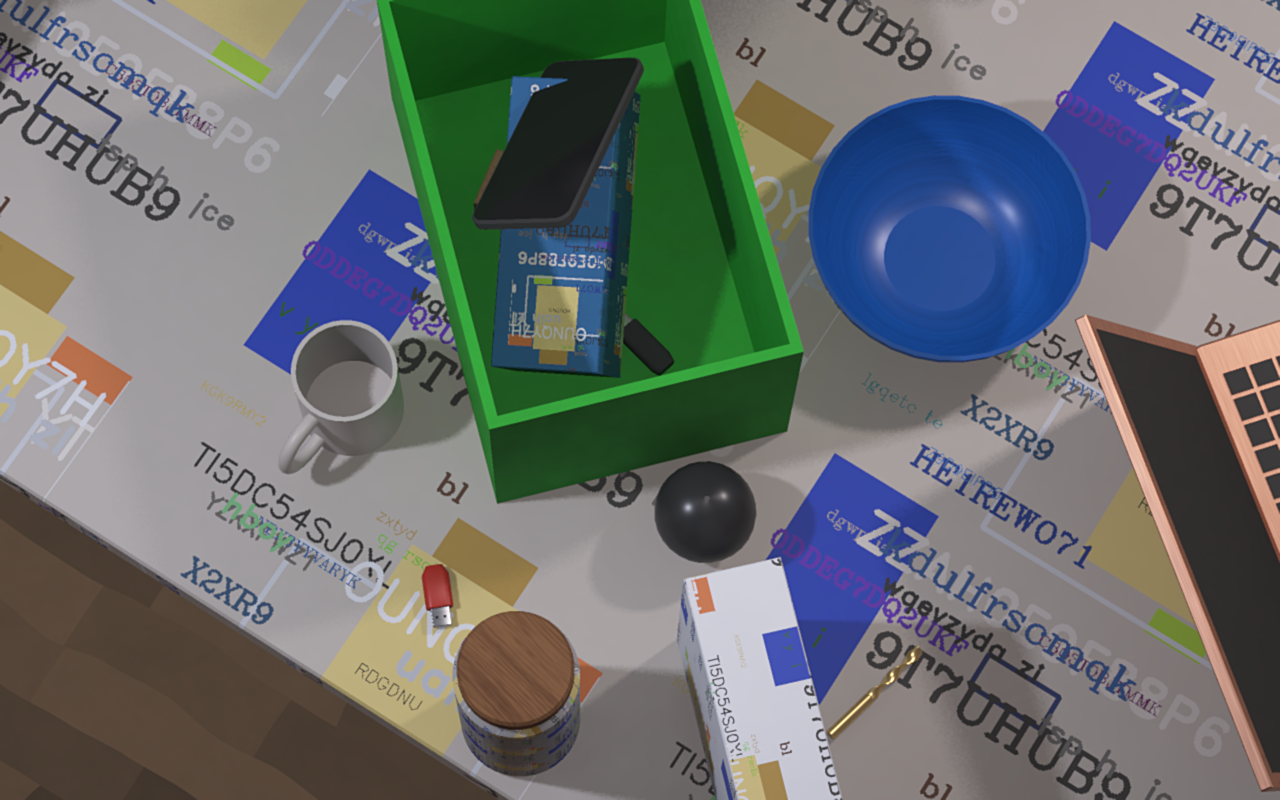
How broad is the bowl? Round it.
Best guess: 0.2 metres.
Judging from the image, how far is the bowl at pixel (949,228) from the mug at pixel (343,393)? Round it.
Straight line: 0.4 metres.
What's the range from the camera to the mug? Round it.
2.1 metres, roughly.
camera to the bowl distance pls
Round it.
Somewhere near 2.1 metres.
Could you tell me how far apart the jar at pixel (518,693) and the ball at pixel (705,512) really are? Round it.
About 0.2 metres apart.
